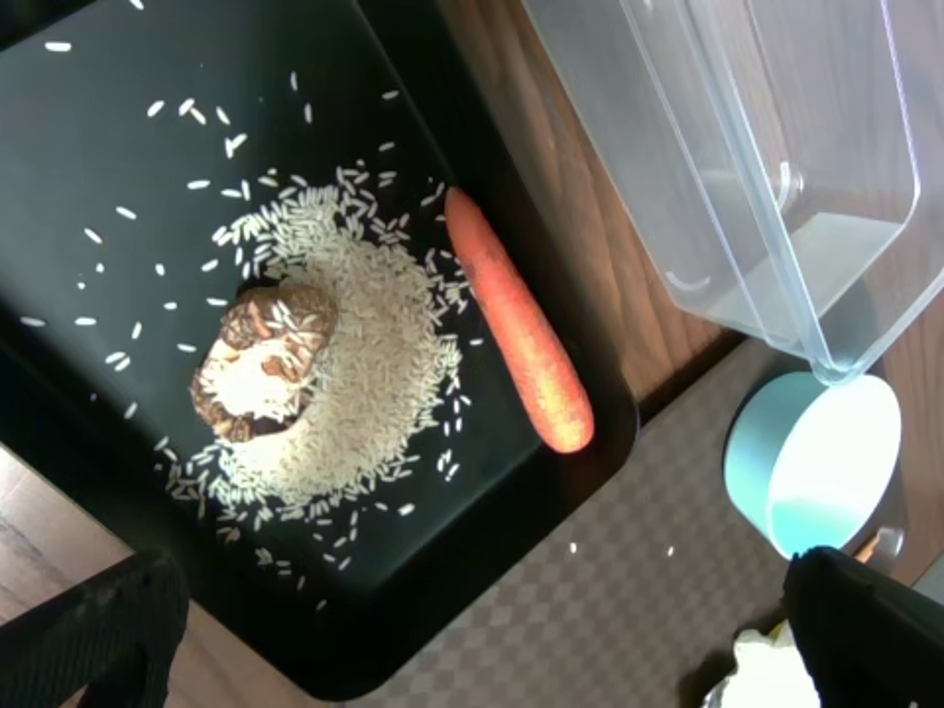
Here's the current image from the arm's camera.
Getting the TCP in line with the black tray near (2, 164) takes 15.2cm to the left and 3.9cm up.
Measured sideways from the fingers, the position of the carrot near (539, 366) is 2.2cm to the right.
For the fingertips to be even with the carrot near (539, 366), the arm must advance 18.4cm.
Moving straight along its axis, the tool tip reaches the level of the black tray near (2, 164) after 13.3cm.
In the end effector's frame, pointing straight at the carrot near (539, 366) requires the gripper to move down.
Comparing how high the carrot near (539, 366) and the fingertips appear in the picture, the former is higher.
